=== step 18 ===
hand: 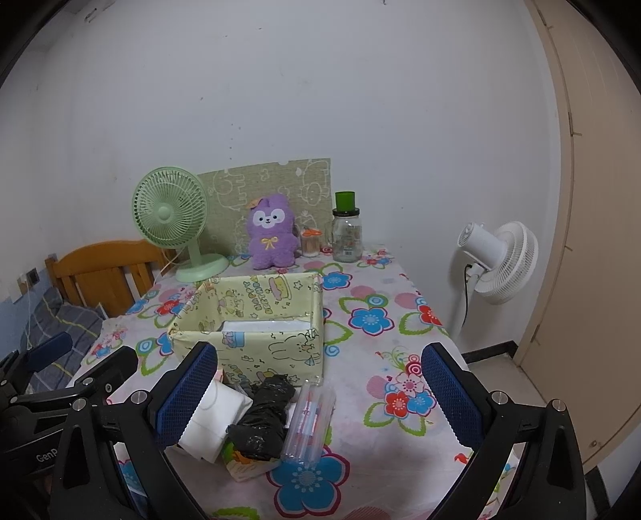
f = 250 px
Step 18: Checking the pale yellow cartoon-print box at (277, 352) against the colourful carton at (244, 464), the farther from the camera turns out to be the pale yellow cartoon-print box.
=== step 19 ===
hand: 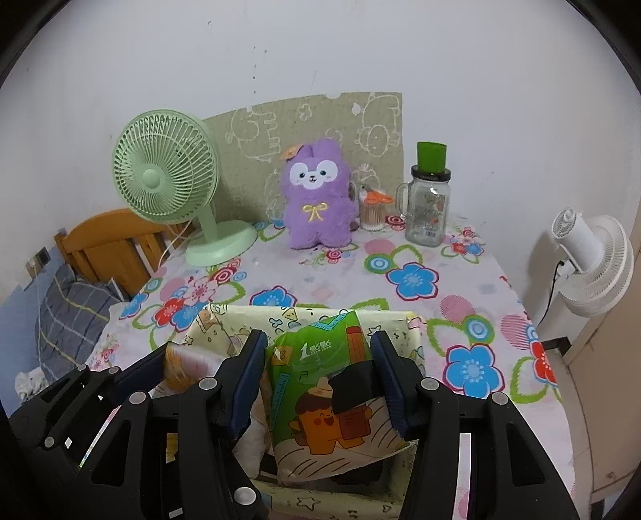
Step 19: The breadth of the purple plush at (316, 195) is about 0.13 m.
